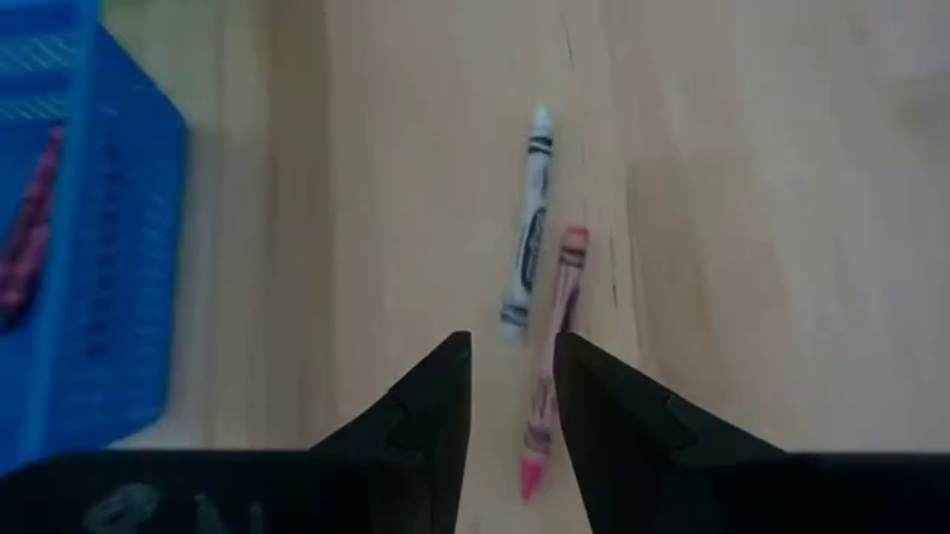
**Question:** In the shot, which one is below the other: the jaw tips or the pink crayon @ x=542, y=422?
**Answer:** The pink crayon @ x=542, y=422.

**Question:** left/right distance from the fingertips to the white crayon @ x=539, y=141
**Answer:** Right 0.012 meters.

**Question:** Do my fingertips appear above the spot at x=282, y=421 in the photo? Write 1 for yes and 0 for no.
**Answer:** 1.

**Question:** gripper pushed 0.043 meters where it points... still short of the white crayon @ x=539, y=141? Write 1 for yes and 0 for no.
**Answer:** 1

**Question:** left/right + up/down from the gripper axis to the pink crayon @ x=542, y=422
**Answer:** Right 0.011 meters / down 0.046 meters.

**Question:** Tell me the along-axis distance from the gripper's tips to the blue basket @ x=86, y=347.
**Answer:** 0.029 meters.

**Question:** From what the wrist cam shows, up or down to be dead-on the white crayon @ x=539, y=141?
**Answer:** Up.

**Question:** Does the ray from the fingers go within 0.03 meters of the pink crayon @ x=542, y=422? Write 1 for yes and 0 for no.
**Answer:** 0

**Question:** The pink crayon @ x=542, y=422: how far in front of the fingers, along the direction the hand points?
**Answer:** 0.036 meters.

